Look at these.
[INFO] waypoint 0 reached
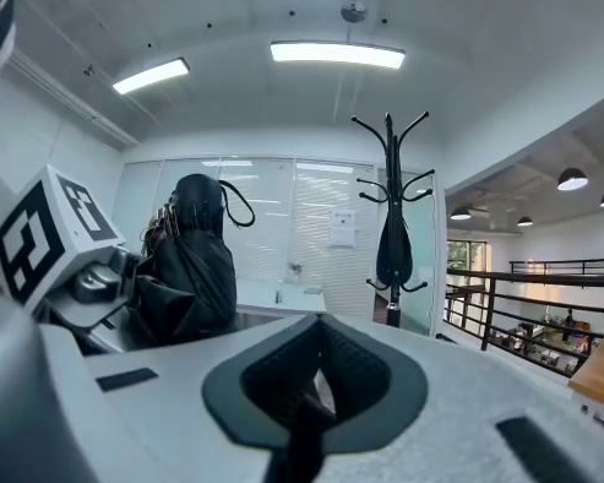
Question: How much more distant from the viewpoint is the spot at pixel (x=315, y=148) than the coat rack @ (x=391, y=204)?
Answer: 5.8 ft.

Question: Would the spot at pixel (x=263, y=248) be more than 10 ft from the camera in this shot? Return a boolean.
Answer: False

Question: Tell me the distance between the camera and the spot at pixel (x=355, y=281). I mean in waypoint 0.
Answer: 7.3 ft or so.

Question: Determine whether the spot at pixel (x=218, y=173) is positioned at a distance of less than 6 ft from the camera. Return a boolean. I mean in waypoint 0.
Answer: False

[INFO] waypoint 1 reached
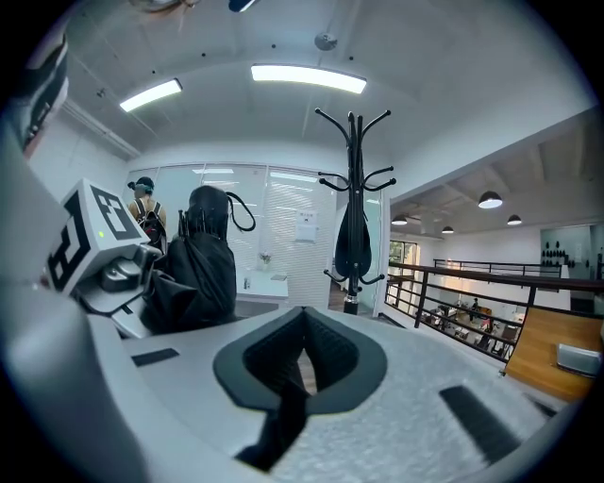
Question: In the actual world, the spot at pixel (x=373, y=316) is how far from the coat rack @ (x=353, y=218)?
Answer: It's about 8.6 ft.

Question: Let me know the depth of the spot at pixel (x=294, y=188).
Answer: Close to 7.1 ft.

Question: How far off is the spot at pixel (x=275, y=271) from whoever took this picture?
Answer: Approximately 6.7 ft.

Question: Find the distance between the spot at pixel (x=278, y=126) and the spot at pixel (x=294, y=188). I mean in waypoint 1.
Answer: approx 4.3 ft

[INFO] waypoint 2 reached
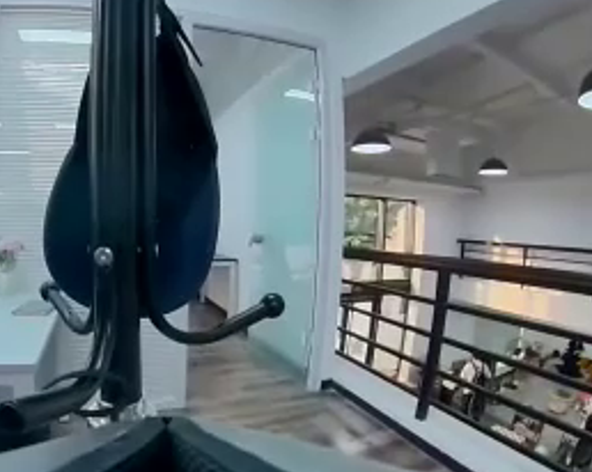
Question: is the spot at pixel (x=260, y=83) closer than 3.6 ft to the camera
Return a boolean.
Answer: False

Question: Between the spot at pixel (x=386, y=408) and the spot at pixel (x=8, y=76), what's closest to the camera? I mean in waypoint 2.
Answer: The nearer one is the spot at pixel (x=8, y=76).

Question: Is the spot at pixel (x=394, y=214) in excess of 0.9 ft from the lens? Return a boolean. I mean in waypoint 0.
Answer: True

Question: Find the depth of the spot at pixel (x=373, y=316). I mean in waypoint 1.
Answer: 7.5 ft, roughly.

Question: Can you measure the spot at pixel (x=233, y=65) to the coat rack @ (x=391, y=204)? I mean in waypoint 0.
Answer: It comes to 10.5 ft.

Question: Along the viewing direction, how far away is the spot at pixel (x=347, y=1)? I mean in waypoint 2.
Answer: 8.0 ft.

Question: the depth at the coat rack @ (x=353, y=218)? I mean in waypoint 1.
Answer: It's roughly 1.6 ft from the lens.

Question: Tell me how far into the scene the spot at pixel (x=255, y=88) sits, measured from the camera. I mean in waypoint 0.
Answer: Close to 8.1 ft.

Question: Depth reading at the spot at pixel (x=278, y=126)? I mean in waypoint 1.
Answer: Approximately 7.2 ft.

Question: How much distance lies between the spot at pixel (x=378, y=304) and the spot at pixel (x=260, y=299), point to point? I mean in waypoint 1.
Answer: Just about 7.3 ft.

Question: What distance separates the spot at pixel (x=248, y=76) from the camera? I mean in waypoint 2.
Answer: The depth is 7.7 ft.

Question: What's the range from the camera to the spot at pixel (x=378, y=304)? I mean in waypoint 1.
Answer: Roughly 7.5 ft.

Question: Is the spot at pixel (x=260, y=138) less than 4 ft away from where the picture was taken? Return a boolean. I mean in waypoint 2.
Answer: False

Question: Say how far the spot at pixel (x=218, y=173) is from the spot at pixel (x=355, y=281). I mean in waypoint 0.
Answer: Looks like 8.0 ft.

